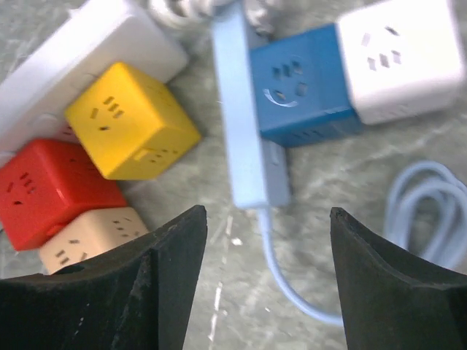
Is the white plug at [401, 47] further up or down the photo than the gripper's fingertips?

up

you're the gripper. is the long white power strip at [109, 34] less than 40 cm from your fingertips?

yes

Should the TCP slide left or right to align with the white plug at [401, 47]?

right

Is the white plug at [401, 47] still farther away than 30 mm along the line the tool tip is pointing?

yes

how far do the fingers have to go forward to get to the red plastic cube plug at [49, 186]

51 mm

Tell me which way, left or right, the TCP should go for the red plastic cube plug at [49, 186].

left

